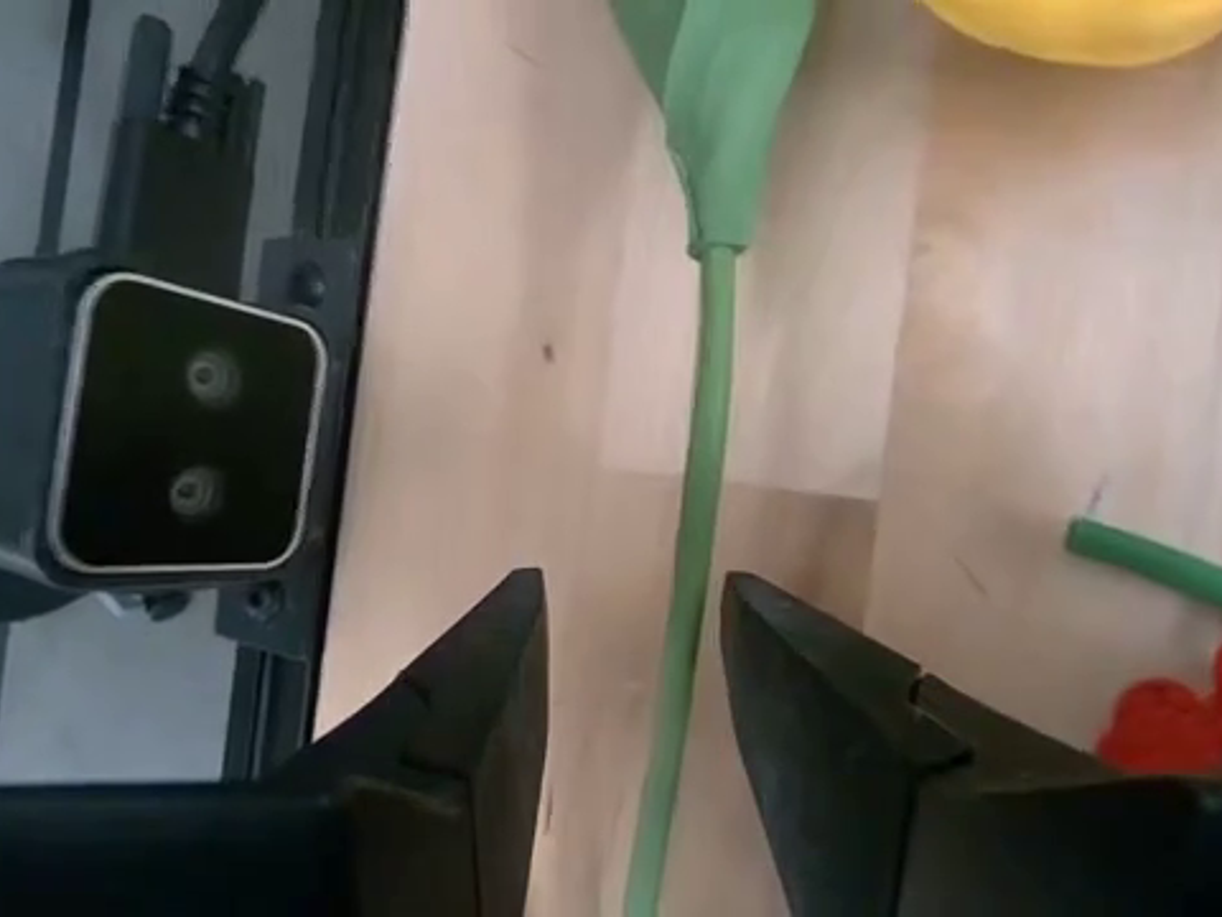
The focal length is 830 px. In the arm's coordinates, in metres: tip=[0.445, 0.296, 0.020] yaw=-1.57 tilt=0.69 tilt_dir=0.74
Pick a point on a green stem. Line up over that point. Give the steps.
Green stem: pixel (693, 485)
Where the gripper would land: (683, 596)
Offset right in the image ≈ 0.002 m
Offset up in the image ≈ 0.016 m
Image right, in the arm's axes = (cos(yaw), sin(yaw)) = (cos(-1.57), sin(-1.57)) = (0.001, -1.000)
Image up, in the arm's axes = (-sin(yaw), cos(yaw)) = (1.000, 0.001)
Move = offset right × image right + offset up × image up = 0.002 × (0.001, -1.000) + 0.016 × (1.000, 0.001) = (0.016, -0.002) m
Target = tip + move = (0.445, 0.296) + (0.016, -0.002) = (0.461, 0.294) m
Distance to move = √(0.016² + (-0.002)²) = 0.016 m
Lined up before moving (within 0.02 m)? 0.016 < 0.02, so yes
